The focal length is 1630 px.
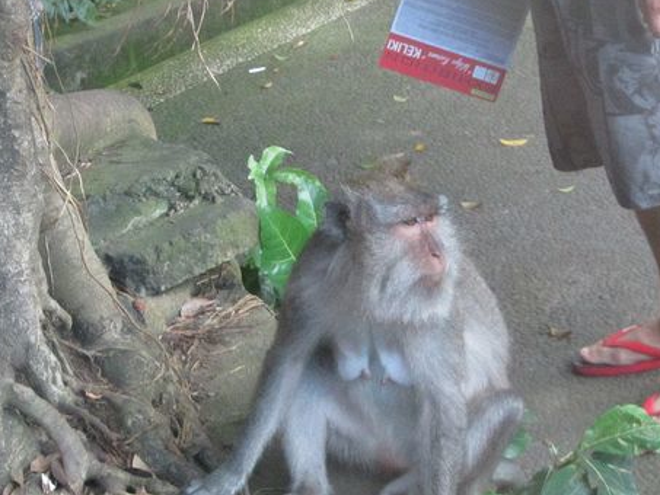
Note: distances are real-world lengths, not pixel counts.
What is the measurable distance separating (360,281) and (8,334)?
724mm

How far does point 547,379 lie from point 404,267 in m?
1.44

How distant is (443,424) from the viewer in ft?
11.0

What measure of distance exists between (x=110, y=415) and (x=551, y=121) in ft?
5.12

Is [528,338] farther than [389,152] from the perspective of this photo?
No

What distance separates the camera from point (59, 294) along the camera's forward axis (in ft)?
12.0

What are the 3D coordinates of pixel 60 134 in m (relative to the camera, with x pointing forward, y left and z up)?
(4.99, 0.82, 0.34)

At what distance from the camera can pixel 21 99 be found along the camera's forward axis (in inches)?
123

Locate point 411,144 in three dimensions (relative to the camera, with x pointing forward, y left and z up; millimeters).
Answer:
(5959, -299, 377)

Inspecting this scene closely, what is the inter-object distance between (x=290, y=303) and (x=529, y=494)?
79cm

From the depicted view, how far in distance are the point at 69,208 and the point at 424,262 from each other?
0.86 m

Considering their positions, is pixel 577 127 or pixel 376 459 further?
pixel 577 127

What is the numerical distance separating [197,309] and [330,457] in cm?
100

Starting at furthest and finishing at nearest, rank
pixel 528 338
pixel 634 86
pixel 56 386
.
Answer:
1. pixel 528 338
2. pixel 634 86
3. pixel 56 386

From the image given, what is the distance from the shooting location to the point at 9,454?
3155 mm

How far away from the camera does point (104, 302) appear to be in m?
3.70

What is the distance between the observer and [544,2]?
4.13 metres

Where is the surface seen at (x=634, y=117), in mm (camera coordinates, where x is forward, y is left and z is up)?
(3994, -752, 322)

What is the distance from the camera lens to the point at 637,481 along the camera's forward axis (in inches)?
165

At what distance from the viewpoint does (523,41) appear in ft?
21.9

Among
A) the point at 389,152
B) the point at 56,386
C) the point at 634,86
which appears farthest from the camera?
the point at 389,152

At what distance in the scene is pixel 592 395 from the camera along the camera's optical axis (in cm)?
454

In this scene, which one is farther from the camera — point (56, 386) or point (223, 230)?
point (223, 230)
